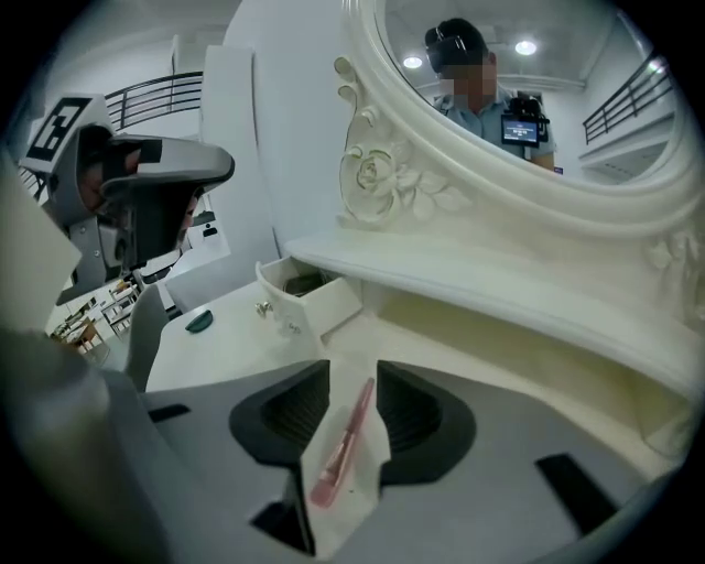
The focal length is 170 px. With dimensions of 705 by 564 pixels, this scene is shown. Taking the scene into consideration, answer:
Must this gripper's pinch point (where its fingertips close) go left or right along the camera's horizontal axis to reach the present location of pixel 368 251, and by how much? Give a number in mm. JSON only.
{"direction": "right", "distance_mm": 26}

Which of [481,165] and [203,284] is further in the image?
[203,284]

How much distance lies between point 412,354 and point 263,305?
18.3cm

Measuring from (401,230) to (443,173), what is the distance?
0.327 ft

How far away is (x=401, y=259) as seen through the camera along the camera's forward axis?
15.8 centimetres

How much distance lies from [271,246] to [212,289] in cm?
36.7

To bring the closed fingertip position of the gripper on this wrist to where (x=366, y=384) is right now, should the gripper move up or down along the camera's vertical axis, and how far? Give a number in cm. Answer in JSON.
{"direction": "down", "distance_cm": 4.5}

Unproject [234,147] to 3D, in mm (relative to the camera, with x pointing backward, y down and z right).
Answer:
(-530, -595, -531)

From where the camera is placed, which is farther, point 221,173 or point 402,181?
point 402,181

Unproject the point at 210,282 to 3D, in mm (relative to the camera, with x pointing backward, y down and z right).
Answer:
(-643, 17, -667)

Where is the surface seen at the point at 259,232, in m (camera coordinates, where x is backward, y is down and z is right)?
(-0.748, -0.230, -0.462)

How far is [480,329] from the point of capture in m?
0.167

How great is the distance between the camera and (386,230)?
0.260m

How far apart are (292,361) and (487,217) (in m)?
0.272

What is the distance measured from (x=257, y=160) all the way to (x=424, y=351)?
95.3cm

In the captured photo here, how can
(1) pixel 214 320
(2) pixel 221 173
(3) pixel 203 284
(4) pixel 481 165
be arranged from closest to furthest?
(2) pixel 221 173, (4) pixel 481 165, (1) pixel 214 320, (3) pixel 203 284

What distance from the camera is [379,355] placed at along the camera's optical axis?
0.163 metres

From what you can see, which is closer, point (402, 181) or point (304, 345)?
point (304, 345)

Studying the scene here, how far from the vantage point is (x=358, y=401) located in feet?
0.408

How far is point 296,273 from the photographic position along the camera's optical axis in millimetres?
277

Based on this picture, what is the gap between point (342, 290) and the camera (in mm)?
180

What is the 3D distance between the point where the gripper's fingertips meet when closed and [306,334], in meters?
0.063

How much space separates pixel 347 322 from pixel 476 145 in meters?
0.252

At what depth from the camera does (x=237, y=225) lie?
665mm

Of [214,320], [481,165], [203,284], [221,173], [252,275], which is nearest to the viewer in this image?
[221,173]

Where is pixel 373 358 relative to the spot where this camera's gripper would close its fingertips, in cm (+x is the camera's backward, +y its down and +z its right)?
(-5.4, 2.9, 3.0)

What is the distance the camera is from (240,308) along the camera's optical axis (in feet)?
0.867
